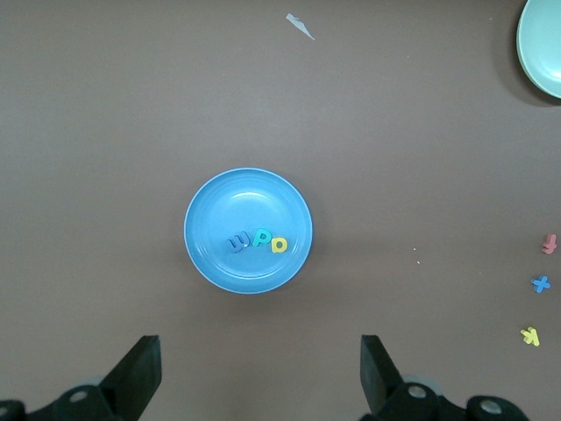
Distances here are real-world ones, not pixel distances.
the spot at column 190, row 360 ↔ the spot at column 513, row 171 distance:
61.9 centimetres
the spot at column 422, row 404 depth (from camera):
9.8 centimetres
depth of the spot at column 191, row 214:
52.5 centimetres
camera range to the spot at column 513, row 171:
54.8 centimetres
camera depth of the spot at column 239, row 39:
51.0 centimetres
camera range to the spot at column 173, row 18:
50.3 centimetres
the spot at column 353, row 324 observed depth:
57.3 centimetres
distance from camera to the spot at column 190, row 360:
57.2 centimetres
